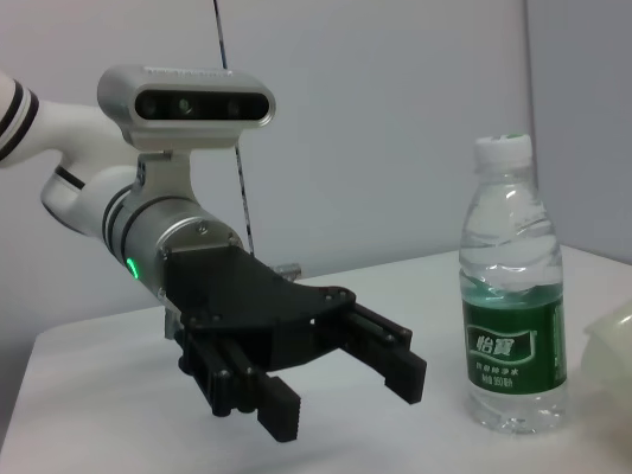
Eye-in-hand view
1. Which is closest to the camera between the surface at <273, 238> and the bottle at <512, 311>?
The bottle at <512, 311>.
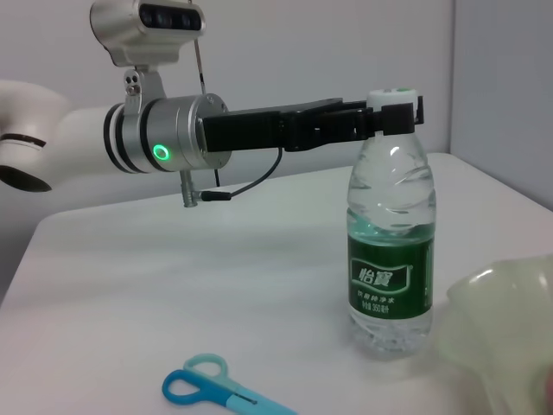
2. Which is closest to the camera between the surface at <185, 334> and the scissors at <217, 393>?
The scissors at <217, 393>.
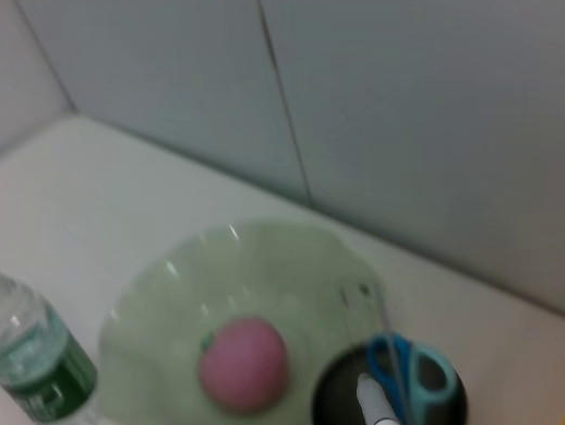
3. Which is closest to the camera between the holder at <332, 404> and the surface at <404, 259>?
The holder at <332, 404>.
